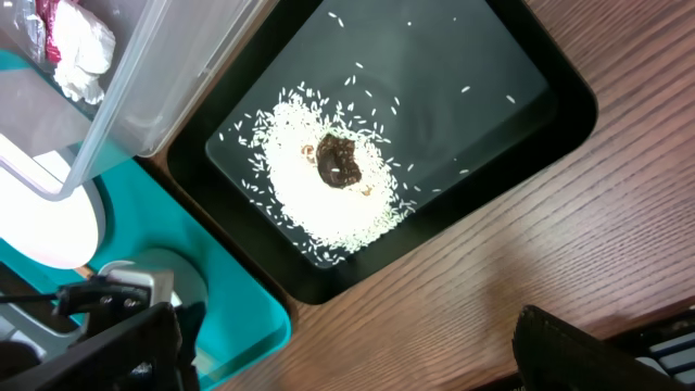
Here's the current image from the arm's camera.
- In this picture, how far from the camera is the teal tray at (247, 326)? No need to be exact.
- 414 millimeters
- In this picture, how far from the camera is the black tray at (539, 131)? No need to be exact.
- 242 millimeters
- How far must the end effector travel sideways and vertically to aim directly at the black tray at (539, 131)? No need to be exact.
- right by 133 millimeters, then up by 10 millimeters
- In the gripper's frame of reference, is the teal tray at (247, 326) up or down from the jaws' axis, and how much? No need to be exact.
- down by 242 millimeters
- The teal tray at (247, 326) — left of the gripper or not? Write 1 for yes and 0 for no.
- 1
